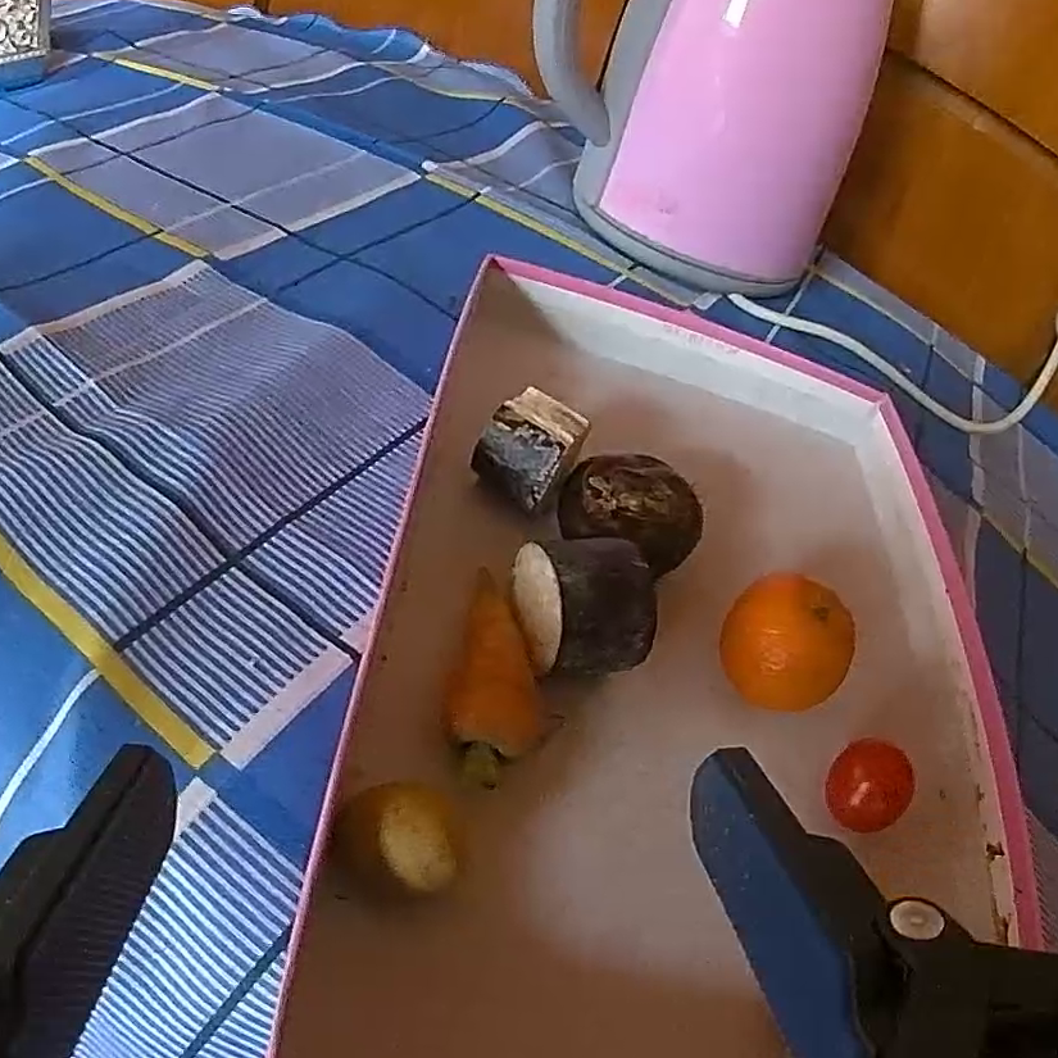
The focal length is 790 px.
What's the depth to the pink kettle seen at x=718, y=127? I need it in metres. Roughly 0.326 m.
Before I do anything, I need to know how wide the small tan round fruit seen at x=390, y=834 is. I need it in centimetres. Close to 2.5 cm.
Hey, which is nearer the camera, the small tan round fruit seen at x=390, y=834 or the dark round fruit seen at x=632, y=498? That would be the small tan round fruit.
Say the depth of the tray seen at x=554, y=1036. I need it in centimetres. I'd estimate 14.1 cm.
